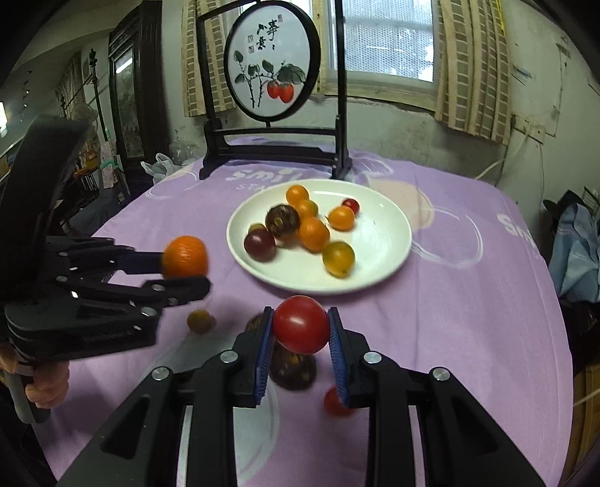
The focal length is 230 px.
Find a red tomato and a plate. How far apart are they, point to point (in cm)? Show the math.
Red tomato: pixel (300, 324), depth ≈ 10.3 cm
Plate: pixel (386, 259), depth ≈ 28.3 cm
Offset across the image ≈ 11.3 cm
Depth offset = 28.3 - 10.3 = 18.0 cm
Total distance = √(offset across the image² + depth offset²) = √(11.3² + 18.0²) = 21.3 cm
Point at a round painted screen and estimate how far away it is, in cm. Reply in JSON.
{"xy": [272, 67], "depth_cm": 35.3}
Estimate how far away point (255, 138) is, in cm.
68.6
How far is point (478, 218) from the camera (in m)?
0.34
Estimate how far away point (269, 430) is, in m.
0.16
